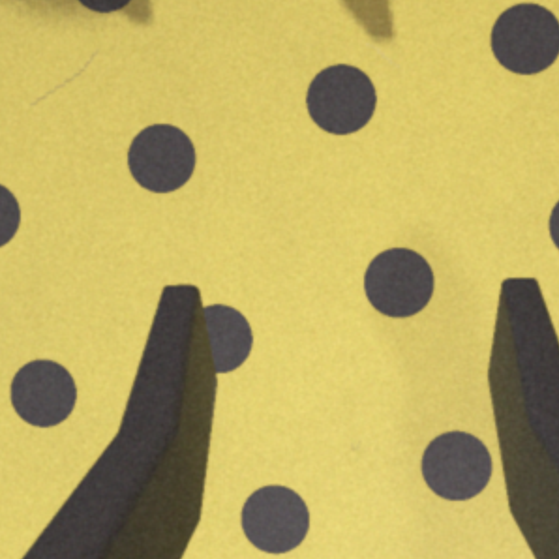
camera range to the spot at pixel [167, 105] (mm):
176
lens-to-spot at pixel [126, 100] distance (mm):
177
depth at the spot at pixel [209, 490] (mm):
179
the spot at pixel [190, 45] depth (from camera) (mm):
174
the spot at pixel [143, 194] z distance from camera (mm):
178
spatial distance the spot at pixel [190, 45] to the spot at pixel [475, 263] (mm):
72
